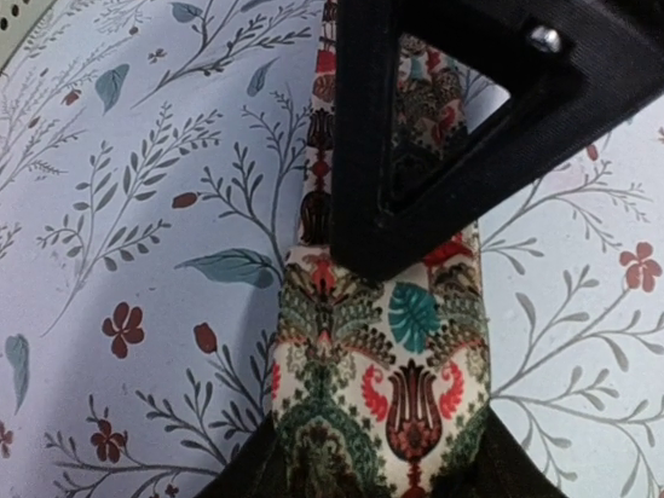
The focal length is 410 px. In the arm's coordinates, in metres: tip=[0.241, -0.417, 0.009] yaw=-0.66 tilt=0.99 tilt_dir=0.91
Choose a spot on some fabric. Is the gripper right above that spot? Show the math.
Fabric: pixel (582, 386)
Where the gripper would land: (382, 414)
Error right in the picture ≈ 0.057 m
Error up in the picture ≈ 0.004 m
Picture right, in the arm's axes = (cos(yaw), sin(yaw)) = (cos(-0.66), sin(-0.66)) = (0.790, -0.613)
Picture up, in the arm's axes = (-sin(yaw), cos(yaw)) = (0.613, 0.790)
Move = error right · picture right + error up · picture up = 0.057 · (0.790, -0.613) + 0.004 · (0.613, 0.790) = (0.047, -0.032) m
Target = tip + move = (0.241, -0.417) + (0.047, -0.032) = (0.288, -0.449) m
Distance to move = √(0.047² + (-0.032)²) = 0.057 m
Lined up (within 0.02 m)? 0.057 ≥ 0.02, so no
